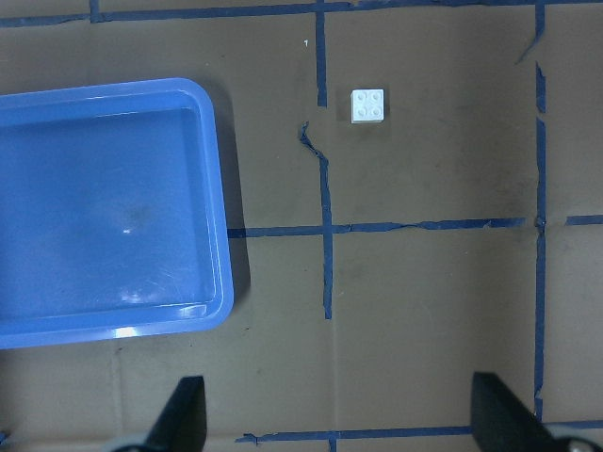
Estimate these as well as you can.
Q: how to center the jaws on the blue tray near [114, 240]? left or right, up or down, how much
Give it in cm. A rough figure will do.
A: 22cm to the left, 1cm up
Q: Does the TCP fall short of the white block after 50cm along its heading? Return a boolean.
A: False
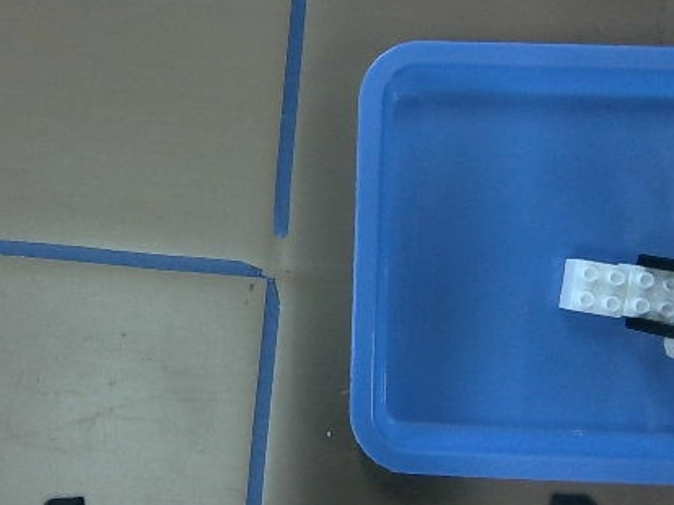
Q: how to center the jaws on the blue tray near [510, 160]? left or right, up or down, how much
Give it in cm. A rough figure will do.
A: 15cm to the right, 7cm up
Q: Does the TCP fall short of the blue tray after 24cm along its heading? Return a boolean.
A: True
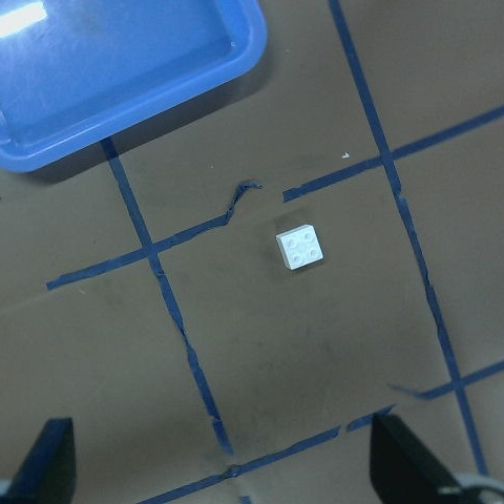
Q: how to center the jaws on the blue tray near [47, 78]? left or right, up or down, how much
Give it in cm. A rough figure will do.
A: 13cm to the left, 18cm up
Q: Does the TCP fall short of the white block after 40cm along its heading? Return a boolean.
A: False
